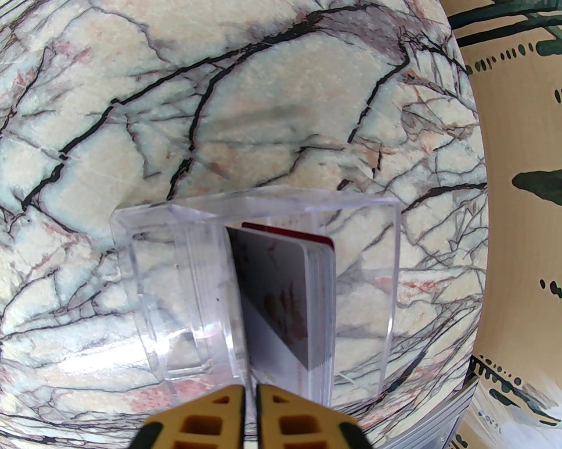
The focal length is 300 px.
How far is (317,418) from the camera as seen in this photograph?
2.46 inches

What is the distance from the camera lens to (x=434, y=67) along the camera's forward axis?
16.4cm

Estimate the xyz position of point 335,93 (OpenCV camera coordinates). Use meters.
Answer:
(0.046, -0.077, 0.152)

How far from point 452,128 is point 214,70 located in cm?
17.8

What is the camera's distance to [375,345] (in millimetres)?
197

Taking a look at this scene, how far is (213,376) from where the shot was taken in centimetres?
16.8

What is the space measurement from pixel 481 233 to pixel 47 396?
38.8 centimetres

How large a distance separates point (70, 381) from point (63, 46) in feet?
0.689

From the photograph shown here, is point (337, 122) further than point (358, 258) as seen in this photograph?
No

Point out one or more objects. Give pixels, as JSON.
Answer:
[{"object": "credit cards", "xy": [277, 298]}]

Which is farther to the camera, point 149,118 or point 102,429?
point 102,429

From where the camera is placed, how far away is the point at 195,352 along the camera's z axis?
0.163 metres

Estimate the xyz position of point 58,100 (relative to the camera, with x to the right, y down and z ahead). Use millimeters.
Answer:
(-104, -67, 118)

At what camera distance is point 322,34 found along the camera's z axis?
0.143 metres

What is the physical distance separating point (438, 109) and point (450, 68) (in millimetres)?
48

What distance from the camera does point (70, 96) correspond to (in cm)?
11.9

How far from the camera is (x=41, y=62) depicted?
0.357ft

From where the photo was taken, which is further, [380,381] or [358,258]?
[380,381]
